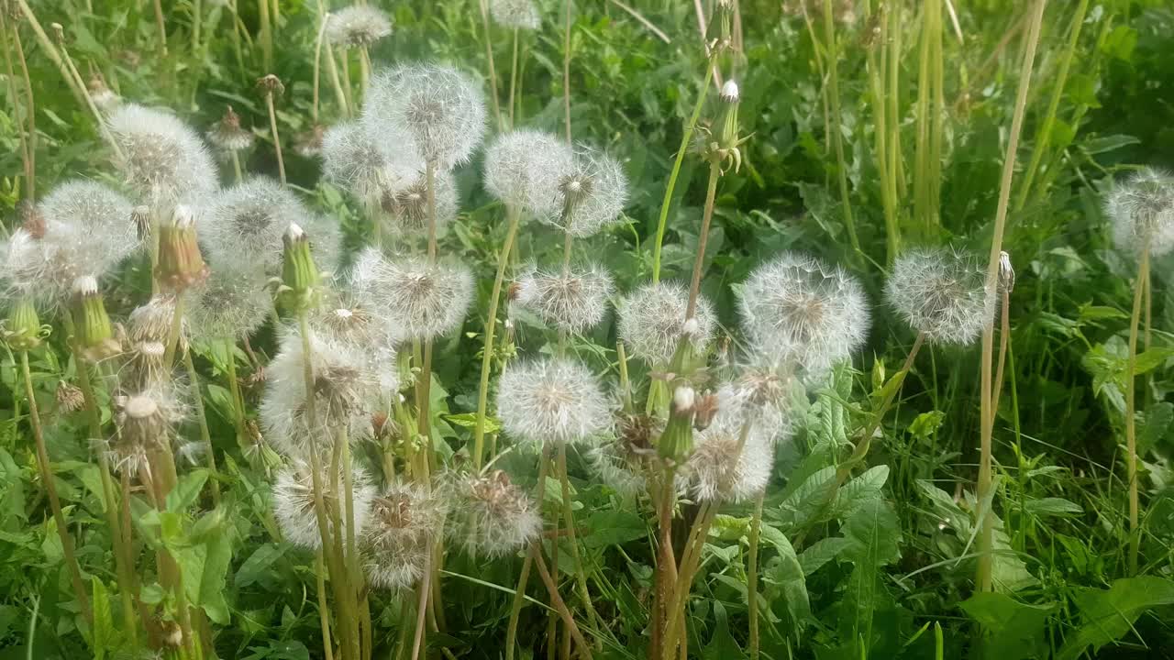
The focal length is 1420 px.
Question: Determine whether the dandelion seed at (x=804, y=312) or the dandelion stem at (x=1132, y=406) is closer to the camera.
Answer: The dandelion seed

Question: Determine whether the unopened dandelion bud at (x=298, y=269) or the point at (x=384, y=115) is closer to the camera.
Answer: The unopened dandelion bud at (x=298, y=269)

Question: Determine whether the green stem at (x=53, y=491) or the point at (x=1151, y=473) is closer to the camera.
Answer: The green stem at (x=53, y=491)

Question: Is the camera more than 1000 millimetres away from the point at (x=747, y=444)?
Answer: No

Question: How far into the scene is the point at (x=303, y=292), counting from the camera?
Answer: ~47.4 centimetres

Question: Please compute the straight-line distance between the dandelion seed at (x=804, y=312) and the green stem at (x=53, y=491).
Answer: ~28.3 centimetres

